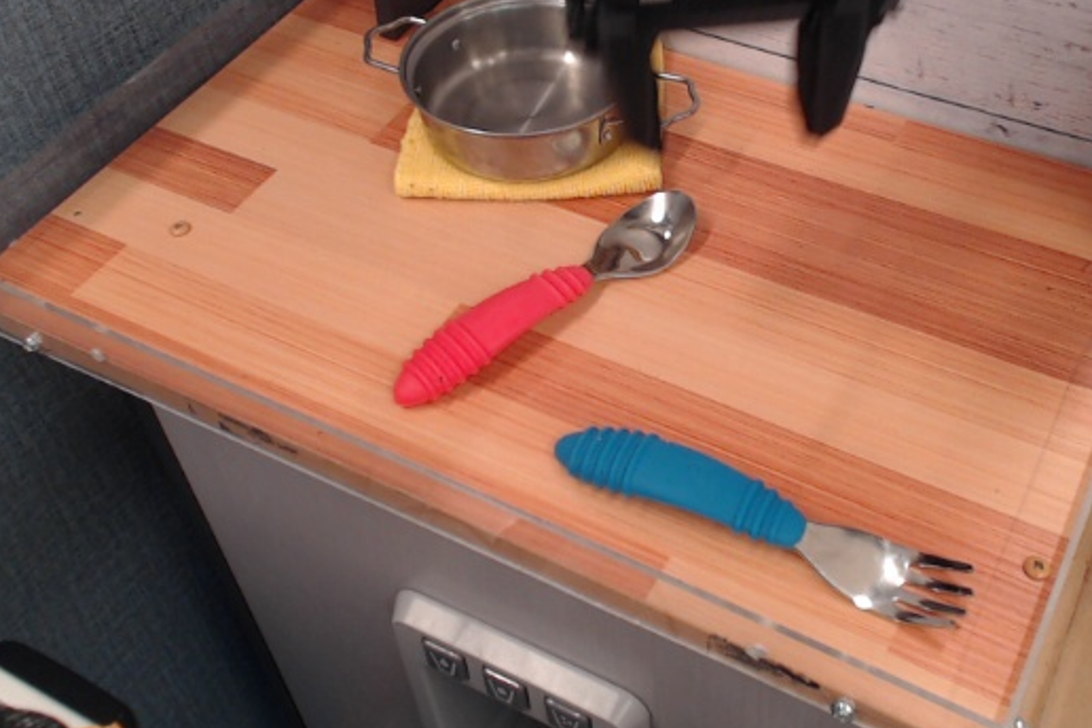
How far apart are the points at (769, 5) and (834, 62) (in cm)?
2.7
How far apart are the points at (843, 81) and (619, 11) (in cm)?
7.4
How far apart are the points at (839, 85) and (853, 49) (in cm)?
1.4
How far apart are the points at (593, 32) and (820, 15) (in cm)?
6.9
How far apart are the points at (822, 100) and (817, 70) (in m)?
0.009
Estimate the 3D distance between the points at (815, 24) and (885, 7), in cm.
2.3
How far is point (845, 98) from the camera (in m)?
0.404
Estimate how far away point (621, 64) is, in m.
0.383
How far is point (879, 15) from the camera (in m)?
0.394
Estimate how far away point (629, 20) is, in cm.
37.7
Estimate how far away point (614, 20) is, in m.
0.377
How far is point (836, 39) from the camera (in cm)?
38.7
